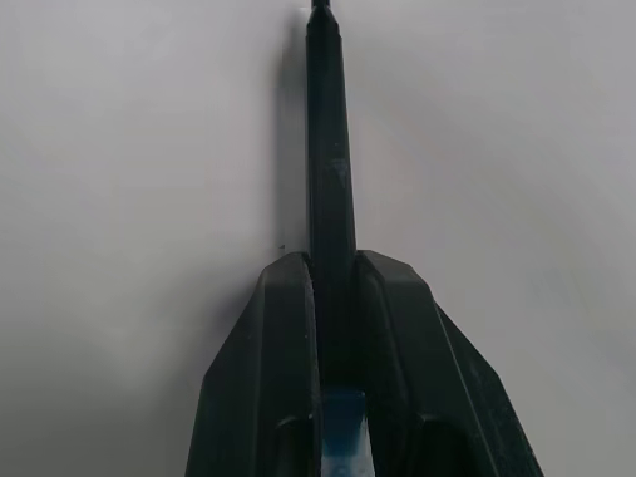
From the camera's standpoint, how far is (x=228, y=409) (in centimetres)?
6.1

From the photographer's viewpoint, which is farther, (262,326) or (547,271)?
(547,271)

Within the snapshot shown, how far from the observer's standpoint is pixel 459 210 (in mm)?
111

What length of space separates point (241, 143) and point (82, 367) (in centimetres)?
6.0

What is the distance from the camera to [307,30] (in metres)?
0.117

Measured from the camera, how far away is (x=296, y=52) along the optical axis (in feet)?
0.413

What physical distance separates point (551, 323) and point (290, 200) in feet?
0.195

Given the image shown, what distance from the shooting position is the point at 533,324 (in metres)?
0.102

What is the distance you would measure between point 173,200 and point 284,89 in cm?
3.9

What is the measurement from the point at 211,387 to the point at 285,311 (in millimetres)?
15

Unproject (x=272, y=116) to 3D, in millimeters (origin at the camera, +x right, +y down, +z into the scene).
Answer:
(-11, -30, 119)

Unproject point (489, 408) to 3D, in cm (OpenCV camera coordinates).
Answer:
(2.1, 2.1, 6.3)

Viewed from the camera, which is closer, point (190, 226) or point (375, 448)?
point (375, 448)

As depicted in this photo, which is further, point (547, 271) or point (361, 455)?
point (547, 271)

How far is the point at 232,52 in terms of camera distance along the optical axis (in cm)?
12.6

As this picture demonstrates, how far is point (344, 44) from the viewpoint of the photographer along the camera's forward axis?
12.8 centimetres

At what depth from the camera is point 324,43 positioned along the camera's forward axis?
0.114 m

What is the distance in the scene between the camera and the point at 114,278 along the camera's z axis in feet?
0.330

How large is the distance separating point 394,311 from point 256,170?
0.182 feet

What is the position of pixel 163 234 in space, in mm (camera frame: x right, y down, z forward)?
(-34, -1, 106)
